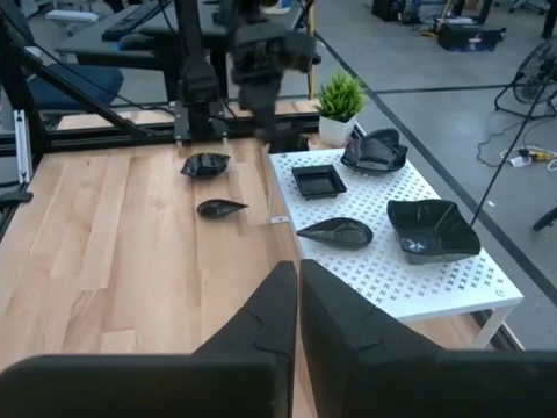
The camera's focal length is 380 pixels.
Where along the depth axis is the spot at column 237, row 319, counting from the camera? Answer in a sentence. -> The estimated depth of the spot at column 237, row 319 from the camera is 6.8 centimetres.
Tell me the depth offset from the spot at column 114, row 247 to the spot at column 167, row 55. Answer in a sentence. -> Subtracting the depth of the spot at column 114, row 247 from that of the spot at column 167, row 55 gives 50.7 centimetres.
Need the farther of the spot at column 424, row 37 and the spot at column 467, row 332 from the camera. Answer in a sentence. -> Checking the spot at column 424, row 37 against the spot at column 467, row 332, the farther from the camera turns out to be the spot at column 424, row 37.
